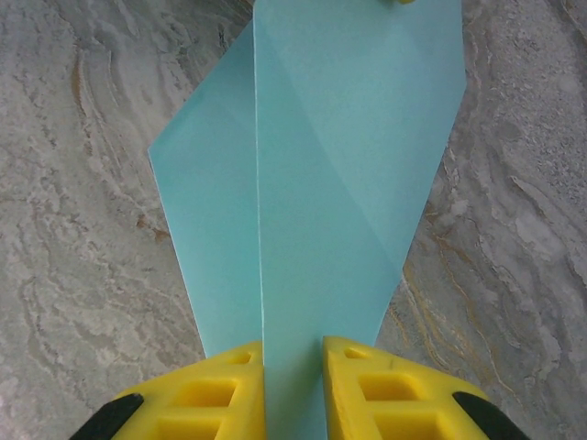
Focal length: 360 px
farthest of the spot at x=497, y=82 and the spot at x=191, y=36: The spot at x=497, y=82.
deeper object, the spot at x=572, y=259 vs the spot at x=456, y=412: The spot at x=572, y=259.
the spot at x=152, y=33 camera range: 139 mm.
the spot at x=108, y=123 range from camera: 124 mm.
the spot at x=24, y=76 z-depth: 122 mm.
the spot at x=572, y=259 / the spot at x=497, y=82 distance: 89 mm.
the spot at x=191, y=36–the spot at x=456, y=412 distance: 151 mm.
